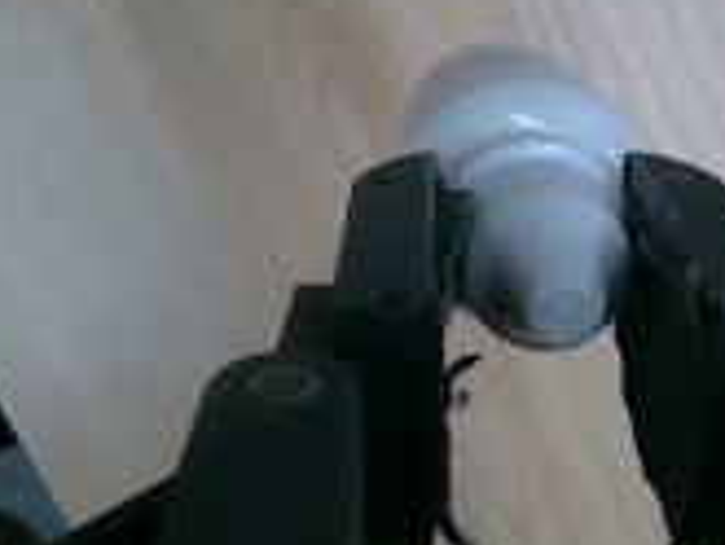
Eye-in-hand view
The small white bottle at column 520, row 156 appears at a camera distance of 111 mm.
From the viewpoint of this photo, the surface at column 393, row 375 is 80 mm away.
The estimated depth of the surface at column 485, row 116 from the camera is 120 mm.
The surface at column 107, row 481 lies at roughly 293 mm from the camera.
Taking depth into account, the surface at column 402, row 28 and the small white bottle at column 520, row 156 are 148 mm apart.
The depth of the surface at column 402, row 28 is 250 mm.
